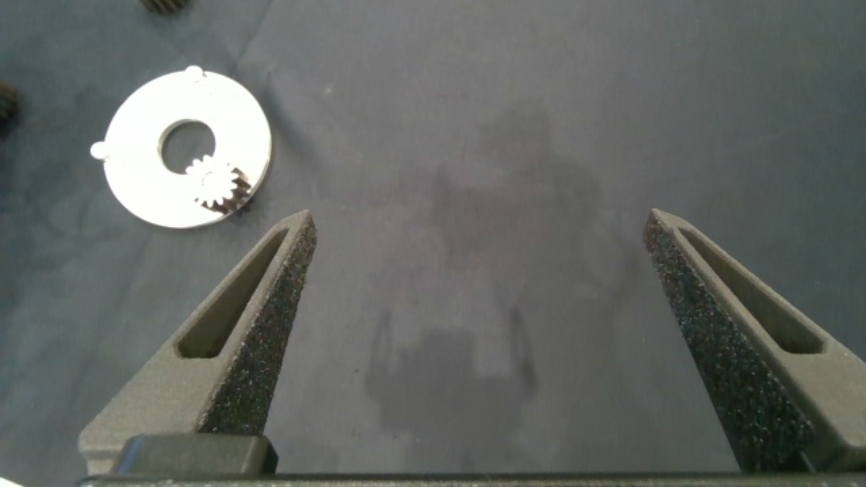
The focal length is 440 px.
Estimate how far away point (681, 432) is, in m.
0.335
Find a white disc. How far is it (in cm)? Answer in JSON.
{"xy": [191, 95], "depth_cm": 37.1}
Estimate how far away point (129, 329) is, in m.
0.350
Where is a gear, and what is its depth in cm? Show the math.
Position in the image: (221, 187)
Opposite edges: (205, 208), (227, 164)
Size in the image = √((227 - 205)² + (208 - 164)²) = 49 px
Physical size ≈ 3.9 cm
Distance = focal length · physical size / size in the image = 440 · 3.9 / 49 = 35.0 cm
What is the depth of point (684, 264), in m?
0.106
